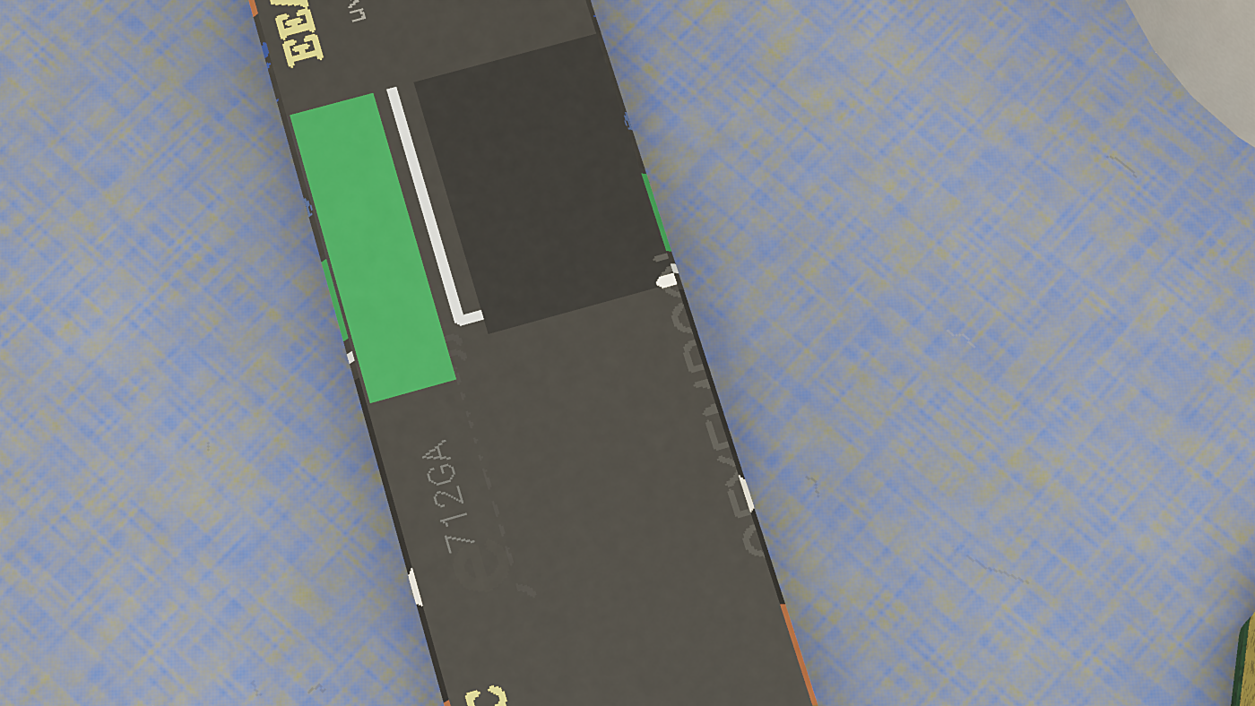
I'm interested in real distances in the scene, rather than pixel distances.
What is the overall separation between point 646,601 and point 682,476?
0.060 ft

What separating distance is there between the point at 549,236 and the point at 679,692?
0.223 feet

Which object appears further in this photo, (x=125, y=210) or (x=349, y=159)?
(x=125, y=210)

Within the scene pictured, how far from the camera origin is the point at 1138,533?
0.416 metres

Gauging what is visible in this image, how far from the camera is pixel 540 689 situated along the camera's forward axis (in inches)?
14.56

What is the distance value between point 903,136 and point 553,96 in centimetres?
6.7

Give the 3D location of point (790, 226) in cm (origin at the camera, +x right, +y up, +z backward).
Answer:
(2.5, 2.0, -43.3)

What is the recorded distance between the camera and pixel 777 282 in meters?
0.430

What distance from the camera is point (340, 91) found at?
399 millimetres

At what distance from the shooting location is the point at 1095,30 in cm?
44.4

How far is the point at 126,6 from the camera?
1.460 feet

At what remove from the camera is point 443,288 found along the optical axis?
38.9cm

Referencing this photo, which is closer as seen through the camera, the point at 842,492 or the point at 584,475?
the point at 584,475

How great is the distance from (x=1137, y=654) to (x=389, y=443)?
11.7 centimetres

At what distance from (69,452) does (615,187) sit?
0.095 m

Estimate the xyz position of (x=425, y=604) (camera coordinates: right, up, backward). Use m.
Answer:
(-0.027, -0.034, -0.374)

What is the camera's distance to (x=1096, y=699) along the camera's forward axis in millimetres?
408

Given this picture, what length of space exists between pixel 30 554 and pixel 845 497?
12.3 cm

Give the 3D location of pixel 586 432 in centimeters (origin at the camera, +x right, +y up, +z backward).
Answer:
(-0.6, -1.1, -38.2)

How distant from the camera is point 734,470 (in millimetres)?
380
